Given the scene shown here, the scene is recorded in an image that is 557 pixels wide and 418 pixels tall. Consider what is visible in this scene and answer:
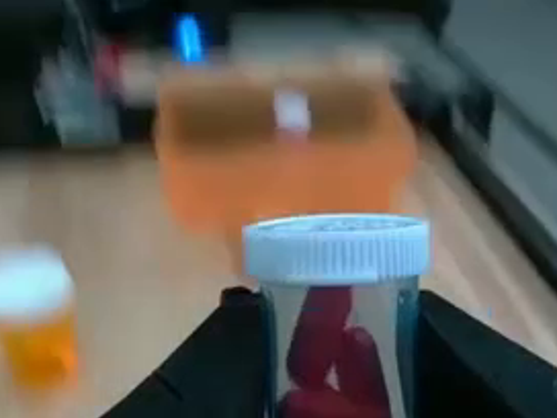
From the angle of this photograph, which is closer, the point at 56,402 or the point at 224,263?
the point at 56,402

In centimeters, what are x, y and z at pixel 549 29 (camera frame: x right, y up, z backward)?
(132.7, 87.7, -322.2)

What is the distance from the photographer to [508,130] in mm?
2375

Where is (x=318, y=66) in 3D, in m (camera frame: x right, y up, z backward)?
(0.042, 0.149, -0.697)

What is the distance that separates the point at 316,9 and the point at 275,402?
0.383 feet

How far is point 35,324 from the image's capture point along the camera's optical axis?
0.344 metres

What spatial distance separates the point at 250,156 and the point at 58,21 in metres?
0.187

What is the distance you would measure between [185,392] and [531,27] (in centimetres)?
353.2

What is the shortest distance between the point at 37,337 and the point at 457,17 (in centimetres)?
336.3

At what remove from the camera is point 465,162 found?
22.27 inches

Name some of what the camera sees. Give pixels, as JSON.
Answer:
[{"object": "clear bottle", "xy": [332, 386]}]

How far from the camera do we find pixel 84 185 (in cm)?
53.9

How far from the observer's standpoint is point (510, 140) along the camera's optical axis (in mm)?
2318

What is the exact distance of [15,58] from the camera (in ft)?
1.698

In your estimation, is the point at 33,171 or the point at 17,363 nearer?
the point at 17,363

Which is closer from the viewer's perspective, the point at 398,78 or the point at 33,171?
the point at 33,171

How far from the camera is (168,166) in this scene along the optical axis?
459 mm

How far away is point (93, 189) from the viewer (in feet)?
1.752
